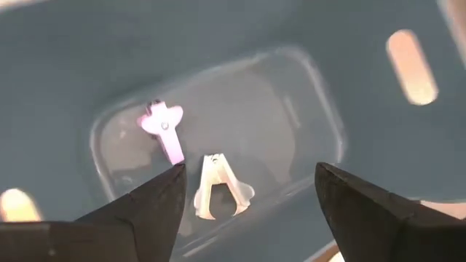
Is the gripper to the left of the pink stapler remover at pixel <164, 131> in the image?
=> no
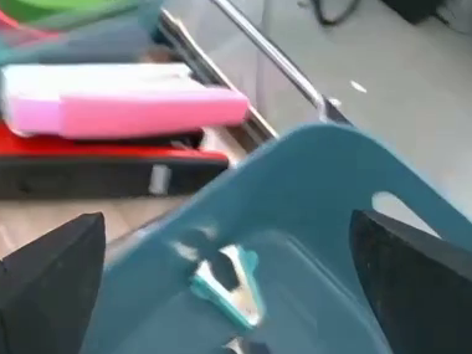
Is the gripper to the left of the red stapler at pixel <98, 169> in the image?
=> no
